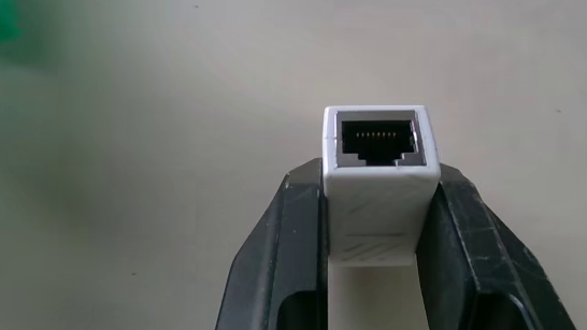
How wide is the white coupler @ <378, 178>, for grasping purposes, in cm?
approx. 2.0 cm

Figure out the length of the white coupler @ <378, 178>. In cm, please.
approx. 3.4 cm

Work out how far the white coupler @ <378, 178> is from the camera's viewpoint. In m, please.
approx. 0.075 m

